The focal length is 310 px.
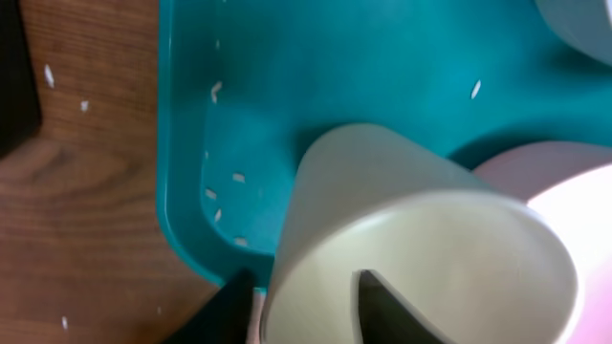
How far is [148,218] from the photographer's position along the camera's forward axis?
0.523 feet

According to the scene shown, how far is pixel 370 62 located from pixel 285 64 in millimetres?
35

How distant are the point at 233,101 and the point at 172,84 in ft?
0.083

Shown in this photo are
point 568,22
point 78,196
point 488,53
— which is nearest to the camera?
point 568,22

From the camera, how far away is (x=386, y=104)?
0.443 ft

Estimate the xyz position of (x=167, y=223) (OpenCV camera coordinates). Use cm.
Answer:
(-6.2, 2.2, 13.9)

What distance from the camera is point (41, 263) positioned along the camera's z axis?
0.169m

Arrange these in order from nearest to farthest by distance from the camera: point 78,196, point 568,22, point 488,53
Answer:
point 568,22, point 488,53, point 78,196

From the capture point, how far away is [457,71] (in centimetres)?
13.0

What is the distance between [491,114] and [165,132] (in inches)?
5.54

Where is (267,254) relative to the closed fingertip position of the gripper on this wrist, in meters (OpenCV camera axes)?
(-0.021, 0.010, 0.073)

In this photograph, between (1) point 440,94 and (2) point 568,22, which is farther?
(1) point 440,94

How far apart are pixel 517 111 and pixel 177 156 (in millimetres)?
151

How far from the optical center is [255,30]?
0.397 feet

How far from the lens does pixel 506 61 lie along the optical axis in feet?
0.424

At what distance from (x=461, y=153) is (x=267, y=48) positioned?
100mm

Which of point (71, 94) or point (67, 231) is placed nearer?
point (71, 94)

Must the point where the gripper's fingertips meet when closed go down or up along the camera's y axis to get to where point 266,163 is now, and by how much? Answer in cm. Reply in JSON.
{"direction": "up", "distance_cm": 3.8}

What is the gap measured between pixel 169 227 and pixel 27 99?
76 mm

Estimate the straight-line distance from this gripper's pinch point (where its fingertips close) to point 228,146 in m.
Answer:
0.073

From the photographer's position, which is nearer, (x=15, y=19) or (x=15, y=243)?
(x=15, y=19)

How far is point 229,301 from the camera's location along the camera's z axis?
7.0 centimetres

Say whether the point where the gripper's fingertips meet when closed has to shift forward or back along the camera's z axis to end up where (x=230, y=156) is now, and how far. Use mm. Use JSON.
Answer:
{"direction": "forward", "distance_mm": 47}

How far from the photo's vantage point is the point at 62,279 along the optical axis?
0.175 meters

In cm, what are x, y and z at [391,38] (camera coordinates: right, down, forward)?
(3.4, -5.4, 12.4)

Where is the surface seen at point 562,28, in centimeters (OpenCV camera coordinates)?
(9.4, -5.3, 11.3)

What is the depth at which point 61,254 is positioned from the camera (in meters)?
0.167
